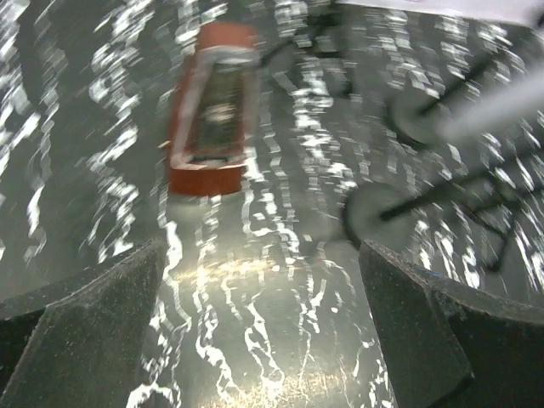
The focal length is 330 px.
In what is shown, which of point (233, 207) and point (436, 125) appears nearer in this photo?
point (233, 207)

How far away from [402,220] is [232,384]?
0.999 ft

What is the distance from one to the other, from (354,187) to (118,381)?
0.420m

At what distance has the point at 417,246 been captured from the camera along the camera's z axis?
47.5cm

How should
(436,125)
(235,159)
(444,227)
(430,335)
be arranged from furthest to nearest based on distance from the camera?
(436,125)
(444,227)
(235,159)
(430,335)

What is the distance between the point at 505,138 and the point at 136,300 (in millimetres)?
697

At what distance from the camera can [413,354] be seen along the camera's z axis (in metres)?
0.096

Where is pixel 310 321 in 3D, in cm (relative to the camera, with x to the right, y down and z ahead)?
(5.4, 13.9, 40.2)

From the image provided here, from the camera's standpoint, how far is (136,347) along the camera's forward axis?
0.117 m

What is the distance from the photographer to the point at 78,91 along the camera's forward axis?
411mm

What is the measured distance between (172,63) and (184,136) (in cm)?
19.3

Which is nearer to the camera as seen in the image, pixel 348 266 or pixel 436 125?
pixel 348 266

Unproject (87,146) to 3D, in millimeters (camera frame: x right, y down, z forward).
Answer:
(-213, -72, 393)

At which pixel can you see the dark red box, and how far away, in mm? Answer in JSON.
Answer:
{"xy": [208, 110], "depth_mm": 290}

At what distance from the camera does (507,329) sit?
5.9cm

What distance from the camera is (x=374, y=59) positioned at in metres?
0.567

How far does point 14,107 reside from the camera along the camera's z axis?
1.262 ft

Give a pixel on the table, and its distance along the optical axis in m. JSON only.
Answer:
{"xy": [259, 340], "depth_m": 0.379}

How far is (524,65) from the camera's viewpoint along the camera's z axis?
67.7 cm
